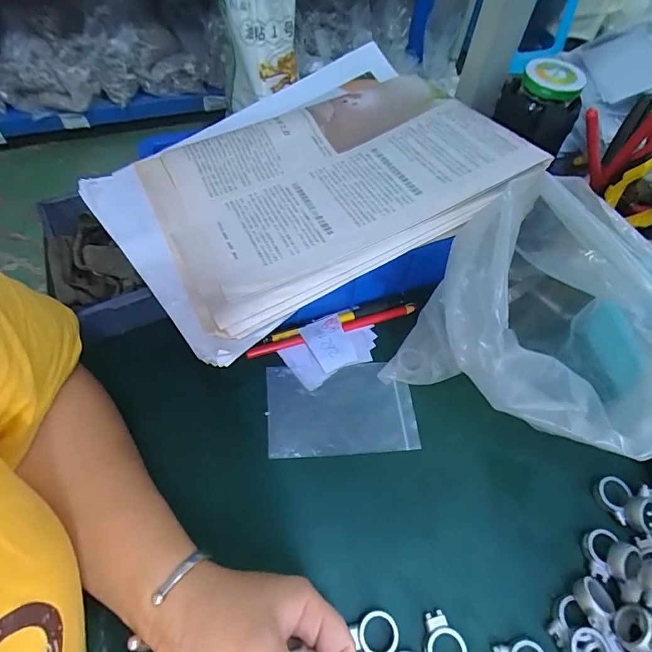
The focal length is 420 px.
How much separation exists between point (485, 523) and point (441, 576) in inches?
2.00

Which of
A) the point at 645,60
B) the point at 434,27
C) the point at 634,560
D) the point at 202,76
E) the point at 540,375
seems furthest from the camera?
the point at 202,76

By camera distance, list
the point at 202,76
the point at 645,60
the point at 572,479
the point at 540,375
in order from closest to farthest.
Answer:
1. the point at 540,375
2. the point at 572,479
3. the point at 645,60
4. the point at 202,76

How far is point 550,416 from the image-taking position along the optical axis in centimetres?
26.1

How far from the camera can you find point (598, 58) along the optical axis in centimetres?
41.9

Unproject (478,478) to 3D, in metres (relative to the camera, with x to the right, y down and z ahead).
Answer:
(0.122, 0.121, 0.334)

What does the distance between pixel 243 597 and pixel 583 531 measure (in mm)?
257

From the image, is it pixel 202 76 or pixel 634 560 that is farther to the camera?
pixel 202 76

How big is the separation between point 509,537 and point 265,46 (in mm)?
1513

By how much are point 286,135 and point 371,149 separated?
82 millimetres

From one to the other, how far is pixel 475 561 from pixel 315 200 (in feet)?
0.973

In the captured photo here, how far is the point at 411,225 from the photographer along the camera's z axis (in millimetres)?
302

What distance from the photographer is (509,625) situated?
28.4cm

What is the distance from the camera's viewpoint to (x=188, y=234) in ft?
1.111

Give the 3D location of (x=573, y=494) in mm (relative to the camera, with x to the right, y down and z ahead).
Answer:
(196, 133, 332)

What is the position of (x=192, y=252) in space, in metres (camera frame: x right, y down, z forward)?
(-0.104, -0.057, 0.328)

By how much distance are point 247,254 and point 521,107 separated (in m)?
0.261

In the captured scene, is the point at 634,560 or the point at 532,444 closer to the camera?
the point at 634,560

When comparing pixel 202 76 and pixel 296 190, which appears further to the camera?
pixel 202 76

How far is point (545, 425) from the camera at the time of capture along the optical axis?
266 mm

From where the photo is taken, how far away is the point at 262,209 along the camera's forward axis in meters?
0.343

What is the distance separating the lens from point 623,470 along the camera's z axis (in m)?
0.341

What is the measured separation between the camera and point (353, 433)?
34.7cm
